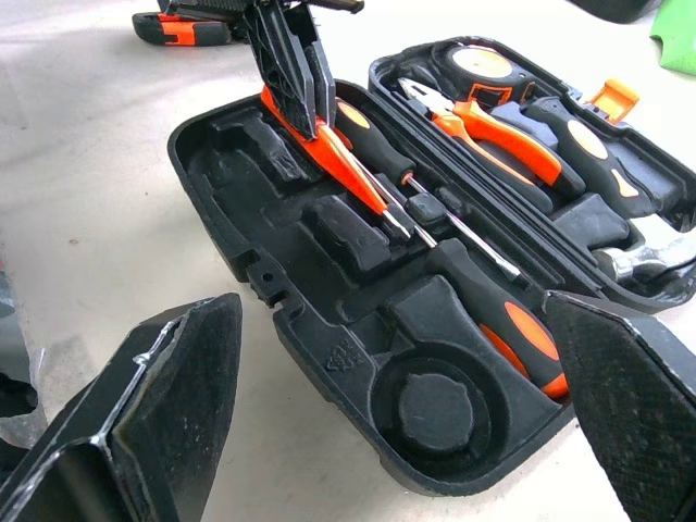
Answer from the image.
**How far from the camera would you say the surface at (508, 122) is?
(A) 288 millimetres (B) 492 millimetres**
A

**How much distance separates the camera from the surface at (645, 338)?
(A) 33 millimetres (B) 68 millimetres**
B

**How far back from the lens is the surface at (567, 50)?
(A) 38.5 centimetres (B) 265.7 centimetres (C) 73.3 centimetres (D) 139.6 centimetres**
A

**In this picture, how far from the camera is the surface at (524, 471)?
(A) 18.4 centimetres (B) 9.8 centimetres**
A

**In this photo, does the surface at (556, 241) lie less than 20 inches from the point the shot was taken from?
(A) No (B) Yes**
B

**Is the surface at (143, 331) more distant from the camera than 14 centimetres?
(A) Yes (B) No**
B

